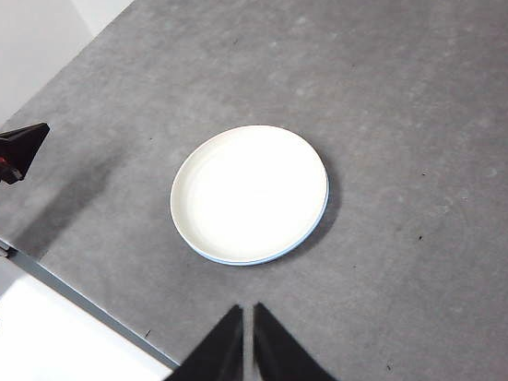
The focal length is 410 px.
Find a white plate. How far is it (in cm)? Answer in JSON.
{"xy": [250, 192], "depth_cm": 54.4}
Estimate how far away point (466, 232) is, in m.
0.450
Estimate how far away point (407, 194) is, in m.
0.492
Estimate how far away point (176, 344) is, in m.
0.471
